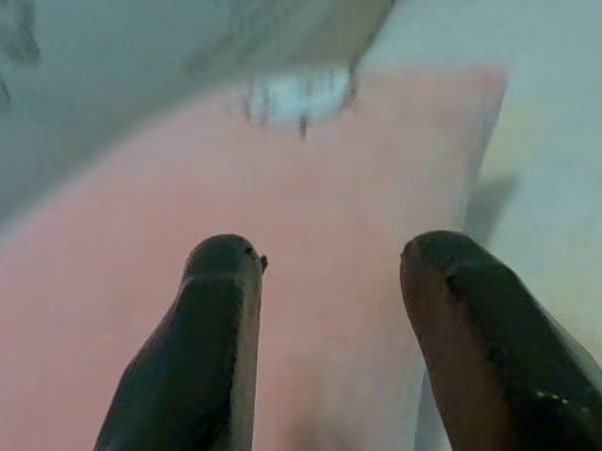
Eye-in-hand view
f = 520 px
### Let me check the distance from the surface at (227,173) to the surface at (383,151).
0.088 metres

### What is the depth value of the surface at (383,151)?
0.281 metres

### What depth would a depth sensor at the camera report for the surface at (227,173)?
0.292 metres

### What is the true 3D distance from the surface at (433,170) to the surface at (343,269)?
0.085 metres

### Kindly provide the distance between the surface at (567,215) and the surface at (220,182).
0.204 metres

### distance camera the surface at (567,215)
0.305 metres

### What depth does the camera see the surface at (343,269) at?
0.218 metres

### Tell me the distance from the viewpoint to the surface at (269,178).
0.280 metres

